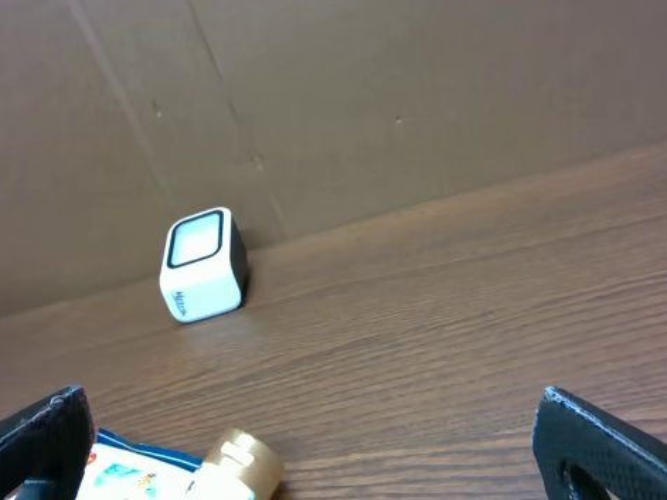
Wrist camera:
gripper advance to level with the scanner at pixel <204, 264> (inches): 15.5
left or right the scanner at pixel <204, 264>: left
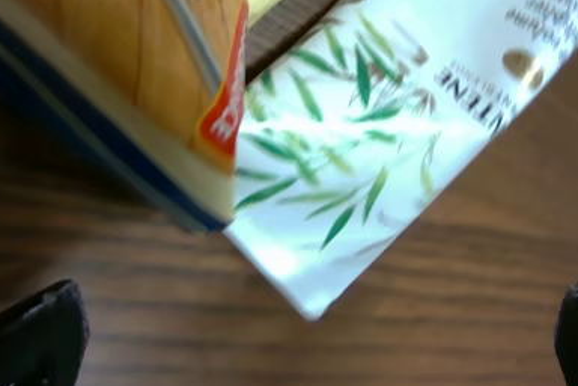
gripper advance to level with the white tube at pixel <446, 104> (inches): 1.9
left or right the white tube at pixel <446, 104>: right
